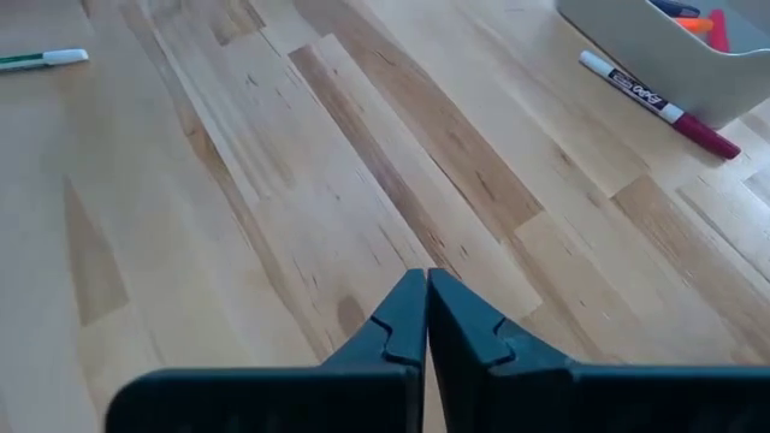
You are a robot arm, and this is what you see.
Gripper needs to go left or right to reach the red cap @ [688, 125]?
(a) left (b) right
(b) right
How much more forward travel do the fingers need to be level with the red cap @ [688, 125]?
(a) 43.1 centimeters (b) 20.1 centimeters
(b) 20.1 centimeters
